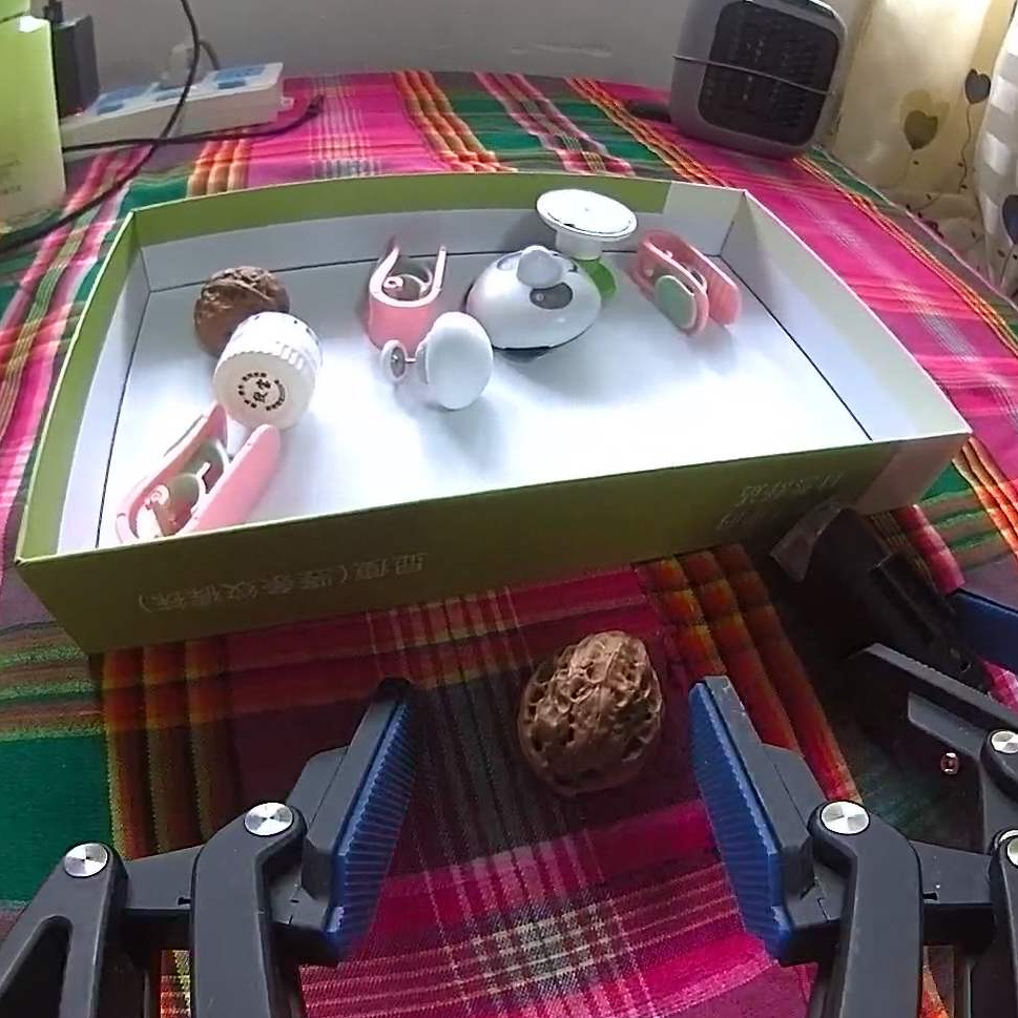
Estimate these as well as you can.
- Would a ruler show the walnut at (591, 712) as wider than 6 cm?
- no
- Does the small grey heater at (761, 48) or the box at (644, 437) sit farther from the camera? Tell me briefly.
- The small grey heater, I'd say.
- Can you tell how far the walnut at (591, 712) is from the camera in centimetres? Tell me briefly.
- Estimated at 10.5 cm.
